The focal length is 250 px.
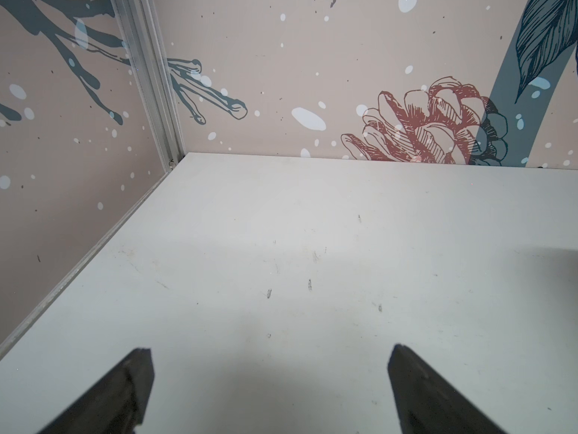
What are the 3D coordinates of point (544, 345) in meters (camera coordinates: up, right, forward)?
(-0.092, 0.193, 0.208)

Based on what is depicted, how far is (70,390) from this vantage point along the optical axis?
0.565ft

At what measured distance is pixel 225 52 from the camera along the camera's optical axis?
1.348 feet

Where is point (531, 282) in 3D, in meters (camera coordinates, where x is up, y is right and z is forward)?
(-0.057, 0.223, 0.251)

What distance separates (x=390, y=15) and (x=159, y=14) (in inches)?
14.02

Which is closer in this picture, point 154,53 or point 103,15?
point 103,15

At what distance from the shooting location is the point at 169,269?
0.839 ft

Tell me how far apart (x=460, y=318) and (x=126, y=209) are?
0.465 meters

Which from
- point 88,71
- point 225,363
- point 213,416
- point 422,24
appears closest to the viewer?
point 213,416

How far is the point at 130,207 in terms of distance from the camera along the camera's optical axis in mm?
415

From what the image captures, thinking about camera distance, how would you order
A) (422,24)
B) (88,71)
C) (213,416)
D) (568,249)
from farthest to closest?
(422,24) > (88,71) > (568,249) > (213,416)

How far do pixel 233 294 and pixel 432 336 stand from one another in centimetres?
17.0

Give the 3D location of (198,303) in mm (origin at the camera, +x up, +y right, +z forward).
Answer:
(-75, -84, 227)

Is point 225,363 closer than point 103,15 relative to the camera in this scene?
Yes

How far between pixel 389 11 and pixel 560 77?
270 millimetres

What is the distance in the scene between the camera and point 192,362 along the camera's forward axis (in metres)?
0.189

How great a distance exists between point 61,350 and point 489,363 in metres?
0.332

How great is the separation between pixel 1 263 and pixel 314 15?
0.488m

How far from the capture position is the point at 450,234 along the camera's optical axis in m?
0.301

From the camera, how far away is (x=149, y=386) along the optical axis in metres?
0.092

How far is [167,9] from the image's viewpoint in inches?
15.09

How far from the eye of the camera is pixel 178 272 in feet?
0.832

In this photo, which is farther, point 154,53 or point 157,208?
point 154,53
